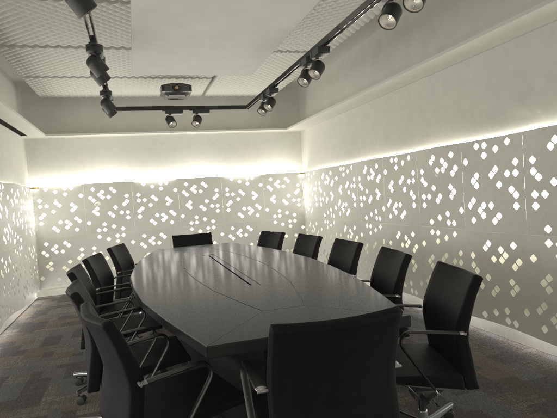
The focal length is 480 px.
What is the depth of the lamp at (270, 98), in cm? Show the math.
Edge pixels: (275, 87), (267, 111)
True size: about 23.3 cm
Size in pixels = sqrt((275 - 267)^2 + (111 - 87)^2) = 25 px
Depth = focal length * true size / size in pixels = 480 * 23.3 / 25 = 447.4 cm
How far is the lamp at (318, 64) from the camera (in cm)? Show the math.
Edge pixels: (324, 45), (313, 78)
True size: about 23.5 cm
Size in pixels = sqrt((324 - 313)^2 + (78 - 45)^2) = 35 px
Depth = focal length * true size / size in pixels = 480 * 23.5 / 35 = 322.3 cm
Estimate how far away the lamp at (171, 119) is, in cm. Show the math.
Edge pixels: (173, 109), (173, 128)
True size: about 19.6 cm
Size in pixels = 128 - 109 = 19 px
Depth = focal length * true size / size in pixels = 480 * 19.6 / 19 = 495.2 cm
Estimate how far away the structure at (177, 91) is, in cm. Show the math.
Edge pixels: (160, 91), (191, 91)
True size: about 34.9 cm
Size in pixels = 191 - 160 = 31 px
Depth = focal length * true size / size in pixels = 480 * 34.9 / 31 = 540.4 cm
